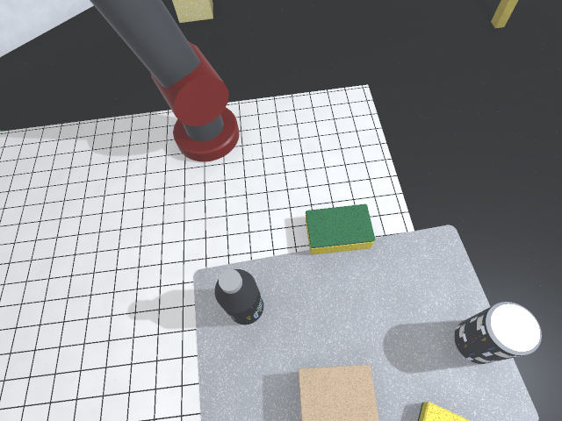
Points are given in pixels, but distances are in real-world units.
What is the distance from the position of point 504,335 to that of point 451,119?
1365mm

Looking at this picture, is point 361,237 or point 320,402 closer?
point 320,402

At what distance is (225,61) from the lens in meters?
1.868

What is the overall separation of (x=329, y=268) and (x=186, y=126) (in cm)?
38.9

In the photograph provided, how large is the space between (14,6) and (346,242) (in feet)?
7.455

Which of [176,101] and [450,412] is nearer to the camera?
[450,412]

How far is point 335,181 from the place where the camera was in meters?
0.720

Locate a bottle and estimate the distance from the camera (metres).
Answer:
[239, 296], 0.495 metres

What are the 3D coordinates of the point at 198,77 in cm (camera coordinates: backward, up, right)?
(-59.3, 21.7, -13.5)

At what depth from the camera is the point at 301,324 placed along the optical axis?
0.594m

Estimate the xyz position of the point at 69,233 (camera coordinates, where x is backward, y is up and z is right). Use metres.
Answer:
(-0.699, -0.045, -0.407)

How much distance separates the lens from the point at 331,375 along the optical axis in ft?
1.666

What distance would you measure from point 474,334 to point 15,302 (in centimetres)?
74.9

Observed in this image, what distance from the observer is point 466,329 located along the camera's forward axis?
20.65 inches

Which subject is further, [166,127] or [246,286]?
[166,127]

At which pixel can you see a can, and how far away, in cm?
(498,333), 45.7 cm

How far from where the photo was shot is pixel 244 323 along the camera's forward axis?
23.11 inches

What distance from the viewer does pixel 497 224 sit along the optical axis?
4.462 ft

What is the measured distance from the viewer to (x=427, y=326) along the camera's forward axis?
58.1 cm

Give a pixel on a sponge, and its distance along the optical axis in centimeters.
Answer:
(339,229), 62.8 centimeters
